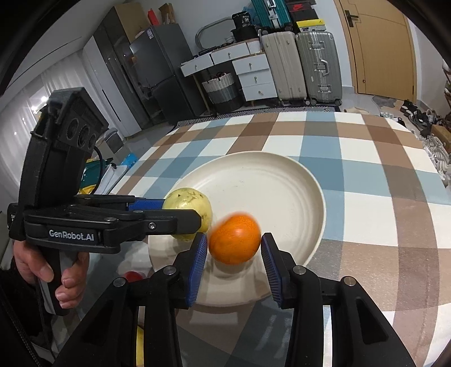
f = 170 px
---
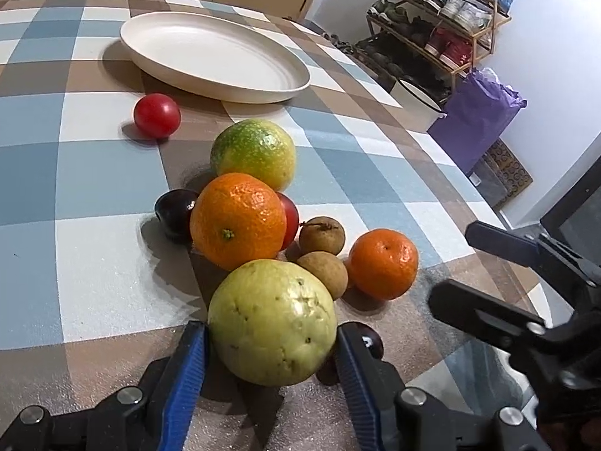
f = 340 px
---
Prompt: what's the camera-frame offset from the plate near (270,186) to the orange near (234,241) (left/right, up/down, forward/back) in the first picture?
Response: 44 mm left, 39 mm down, 102 mm back

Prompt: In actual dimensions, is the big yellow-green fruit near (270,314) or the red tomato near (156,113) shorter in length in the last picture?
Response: the red tomato

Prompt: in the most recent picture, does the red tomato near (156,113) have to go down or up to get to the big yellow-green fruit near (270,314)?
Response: down

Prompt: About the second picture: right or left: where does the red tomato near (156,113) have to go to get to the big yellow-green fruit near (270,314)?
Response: right

